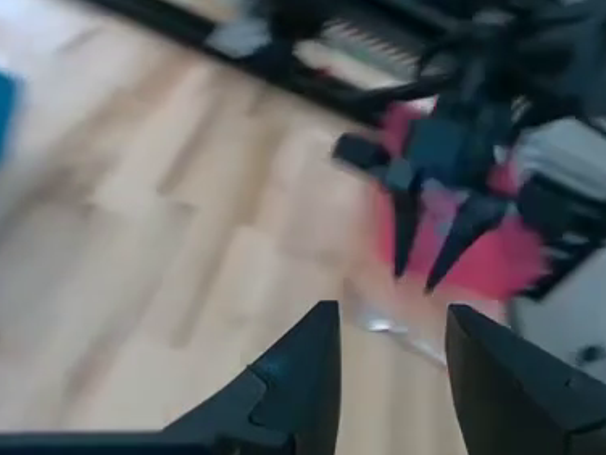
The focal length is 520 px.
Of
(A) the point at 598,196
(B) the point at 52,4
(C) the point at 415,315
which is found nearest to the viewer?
(C) the point at 415,315

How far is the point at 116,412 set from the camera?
37.5cm

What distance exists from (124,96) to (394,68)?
48.5 centimetres

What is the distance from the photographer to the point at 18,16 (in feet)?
2.10

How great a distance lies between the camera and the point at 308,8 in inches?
26.19

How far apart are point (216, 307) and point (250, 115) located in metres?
0.30

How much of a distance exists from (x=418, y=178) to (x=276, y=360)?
340 mm

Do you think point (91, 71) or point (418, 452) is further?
point (91, 71)

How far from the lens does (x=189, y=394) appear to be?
0.40 metres

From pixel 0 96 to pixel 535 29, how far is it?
0.44 m

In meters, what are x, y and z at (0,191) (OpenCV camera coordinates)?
(-0.257, -0.031, 0.468)

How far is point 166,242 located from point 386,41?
0.69m

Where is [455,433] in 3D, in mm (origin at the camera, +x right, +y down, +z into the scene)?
(137, 184, 455)

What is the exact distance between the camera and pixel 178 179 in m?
0.55

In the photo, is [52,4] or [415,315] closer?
[415,315]

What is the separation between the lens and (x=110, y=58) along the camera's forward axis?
65.0 centimetres

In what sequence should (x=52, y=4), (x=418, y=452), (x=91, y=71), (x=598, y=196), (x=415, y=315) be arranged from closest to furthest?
(x=418, y=452) < (x=415, y=315) < (x=91, y=71) < (x=52, y=4) < (x=598, y=196)

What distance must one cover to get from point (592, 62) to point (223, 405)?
339 millimetres

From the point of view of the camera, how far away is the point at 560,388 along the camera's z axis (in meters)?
0.07

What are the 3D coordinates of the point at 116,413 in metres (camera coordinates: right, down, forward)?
(-0.129, 0.130, 0.374)

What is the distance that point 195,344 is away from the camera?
0.43 metres

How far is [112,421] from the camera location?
1.213 ft

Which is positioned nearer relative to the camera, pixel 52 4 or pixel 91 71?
pixel 91 71
